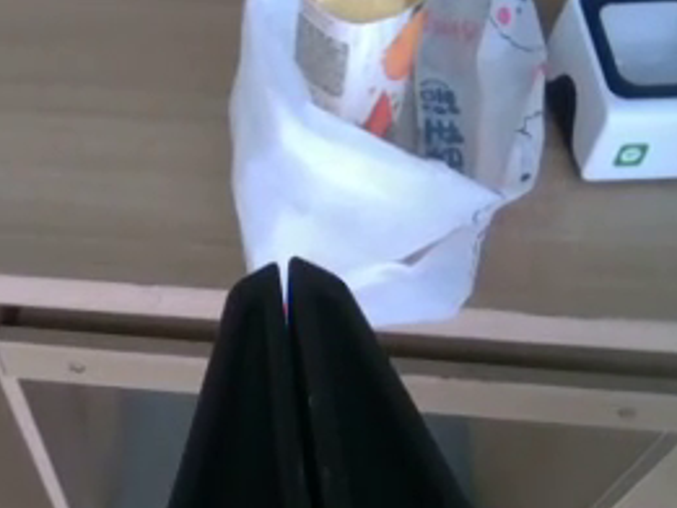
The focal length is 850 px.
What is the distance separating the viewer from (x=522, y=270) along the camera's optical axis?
0.53 m

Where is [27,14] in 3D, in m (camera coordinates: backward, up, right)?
(-0.626, 0.181, -0.234)

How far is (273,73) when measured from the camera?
409 millimetres

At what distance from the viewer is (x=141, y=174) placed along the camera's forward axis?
53.8 cm

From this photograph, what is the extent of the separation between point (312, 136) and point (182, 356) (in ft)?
0.78

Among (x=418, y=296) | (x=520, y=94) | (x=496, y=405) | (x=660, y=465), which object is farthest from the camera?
(x=660, y=465)

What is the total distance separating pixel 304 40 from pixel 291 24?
51mm

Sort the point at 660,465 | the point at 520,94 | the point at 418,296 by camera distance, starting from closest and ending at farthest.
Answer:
the point at 418,296, the point at 520,94, the point at 660,465

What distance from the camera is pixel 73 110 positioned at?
0.57 metres

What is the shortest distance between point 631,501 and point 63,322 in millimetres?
511

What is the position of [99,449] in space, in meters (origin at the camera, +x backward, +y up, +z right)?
(-1.021, -0.245, -0.299)

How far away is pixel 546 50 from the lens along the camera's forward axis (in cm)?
62.0

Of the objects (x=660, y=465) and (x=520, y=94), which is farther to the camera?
(x=660, y=465)

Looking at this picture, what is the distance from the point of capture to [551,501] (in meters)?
0.93

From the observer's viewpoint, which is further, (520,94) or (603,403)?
(603,403)

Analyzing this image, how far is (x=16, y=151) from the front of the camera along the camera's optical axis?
1.763 feet

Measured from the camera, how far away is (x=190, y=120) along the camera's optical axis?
57.4cm

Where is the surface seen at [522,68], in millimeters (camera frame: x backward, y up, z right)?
(-581, 117, 114)

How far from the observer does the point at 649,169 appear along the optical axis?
1.886 ft

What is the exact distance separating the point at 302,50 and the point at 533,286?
19.2cm

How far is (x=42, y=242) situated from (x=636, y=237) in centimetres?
36.1

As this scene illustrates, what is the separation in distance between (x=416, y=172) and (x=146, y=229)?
17.9cm
